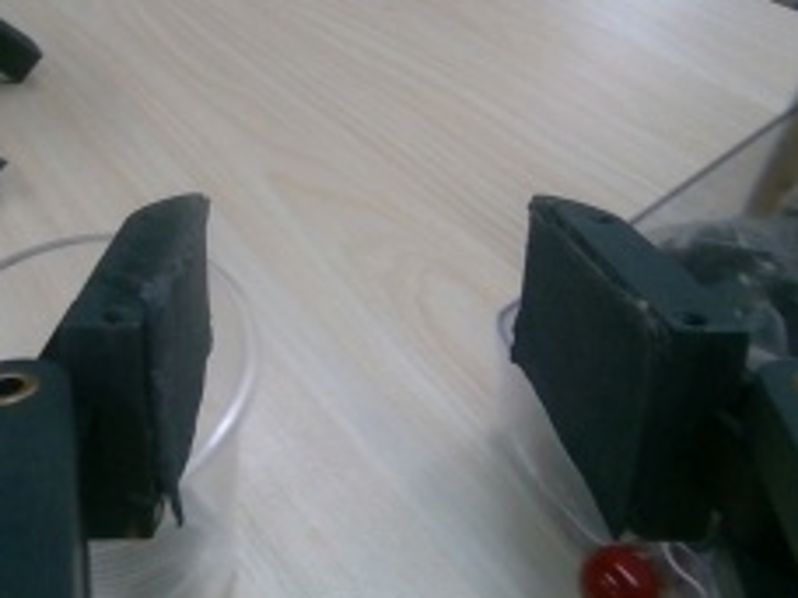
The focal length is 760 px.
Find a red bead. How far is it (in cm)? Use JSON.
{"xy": [621, 578], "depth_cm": 17.0}
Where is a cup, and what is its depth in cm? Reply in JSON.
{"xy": [159, 575], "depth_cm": 16.4}
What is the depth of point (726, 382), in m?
0.071
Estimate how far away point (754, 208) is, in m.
0.234
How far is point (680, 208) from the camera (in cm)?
21.7
